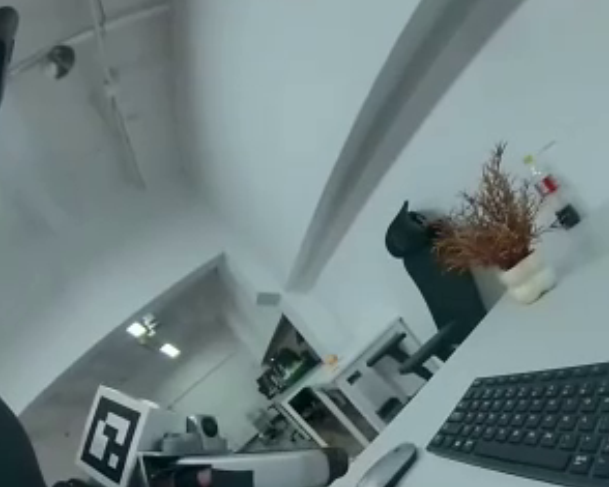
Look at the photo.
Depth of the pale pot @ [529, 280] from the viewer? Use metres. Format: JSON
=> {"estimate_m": 0.483}
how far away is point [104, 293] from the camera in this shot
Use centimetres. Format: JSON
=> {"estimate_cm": 266.1}
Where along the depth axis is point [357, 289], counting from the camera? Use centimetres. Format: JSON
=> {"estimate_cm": 206.8}
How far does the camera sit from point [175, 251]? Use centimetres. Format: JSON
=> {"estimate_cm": 290.2}
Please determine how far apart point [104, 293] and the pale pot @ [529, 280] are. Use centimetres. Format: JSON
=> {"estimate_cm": 309.1}
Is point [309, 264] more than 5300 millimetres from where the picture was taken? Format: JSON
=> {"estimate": false}
